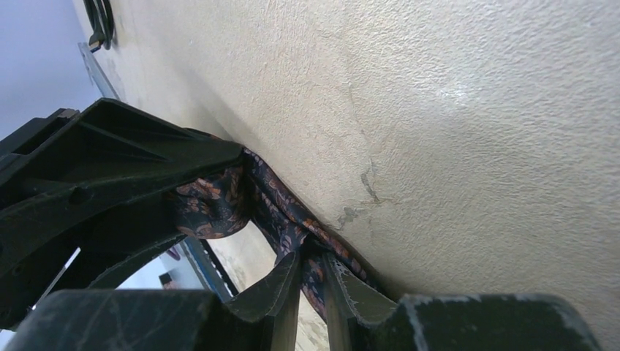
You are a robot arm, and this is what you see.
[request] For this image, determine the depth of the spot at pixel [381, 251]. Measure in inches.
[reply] 4.8in
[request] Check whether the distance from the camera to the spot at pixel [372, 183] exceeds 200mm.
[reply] no
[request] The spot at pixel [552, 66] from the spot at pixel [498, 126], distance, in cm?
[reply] 1.6cm
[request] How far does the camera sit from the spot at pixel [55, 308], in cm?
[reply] 3.3cm
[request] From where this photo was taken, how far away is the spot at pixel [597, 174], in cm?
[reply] 6.1cm
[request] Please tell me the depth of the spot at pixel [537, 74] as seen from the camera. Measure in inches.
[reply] 2.5in
